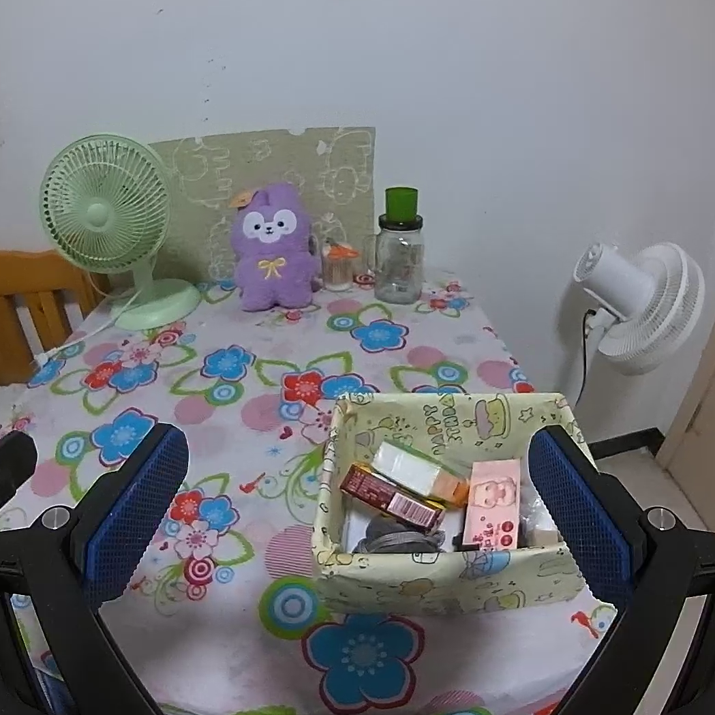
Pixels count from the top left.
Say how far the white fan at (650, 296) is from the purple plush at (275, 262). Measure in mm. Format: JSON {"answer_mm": 697}
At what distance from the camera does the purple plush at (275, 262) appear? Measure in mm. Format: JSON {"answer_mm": 660}
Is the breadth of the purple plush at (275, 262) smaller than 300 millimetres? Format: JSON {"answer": true}
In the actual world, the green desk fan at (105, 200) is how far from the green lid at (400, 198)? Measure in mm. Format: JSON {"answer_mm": 435}
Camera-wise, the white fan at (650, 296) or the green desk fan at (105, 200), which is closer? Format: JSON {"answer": "green desk fan"}
